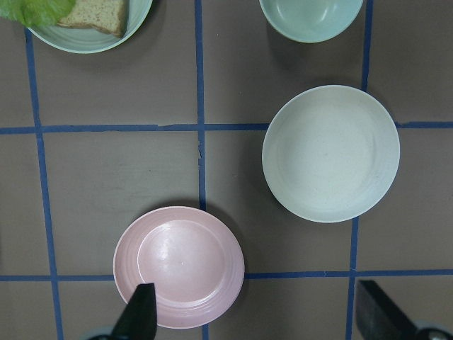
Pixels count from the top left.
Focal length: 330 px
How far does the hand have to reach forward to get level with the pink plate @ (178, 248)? That'd be 36.3 centimetres.
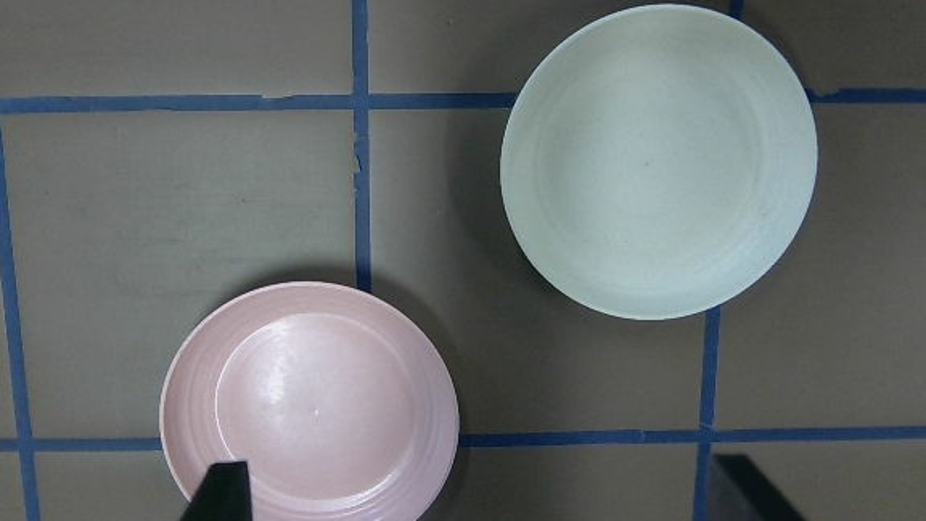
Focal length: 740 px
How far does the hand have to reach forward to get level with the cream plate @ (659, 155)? That'd be 34.1 centimetres.
